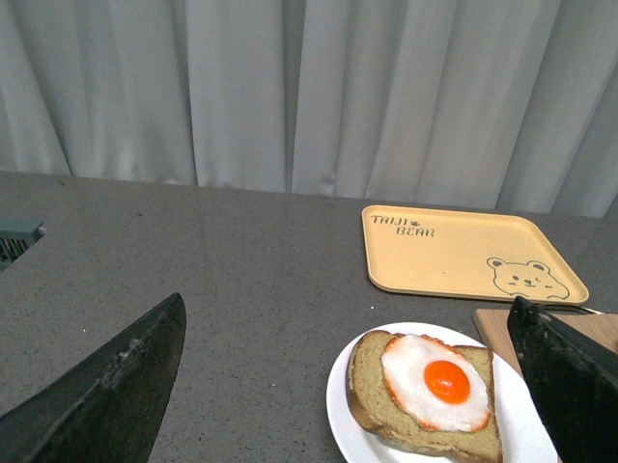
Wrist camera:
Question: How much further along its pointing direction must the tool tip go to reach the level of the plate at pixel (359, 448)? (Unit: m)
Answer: 0.111

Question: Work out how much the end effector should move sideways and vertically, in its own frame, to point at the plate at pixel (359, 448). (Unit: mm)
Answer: 33 to the right, 247 down

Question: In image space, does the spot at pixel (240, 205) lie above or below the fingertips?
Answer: above

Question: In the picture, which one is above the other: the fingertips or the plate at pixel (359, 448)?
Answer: the fingertips

